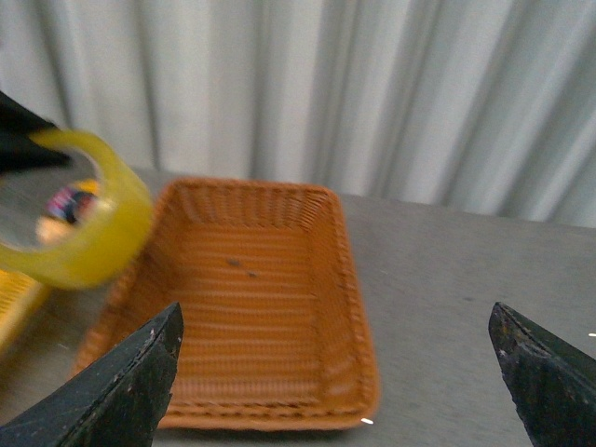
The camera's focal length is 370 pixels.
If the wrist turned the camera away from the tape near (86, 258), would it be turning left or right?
Right.
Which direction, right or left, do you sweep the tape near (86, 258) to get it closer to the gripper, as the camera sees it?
Right.
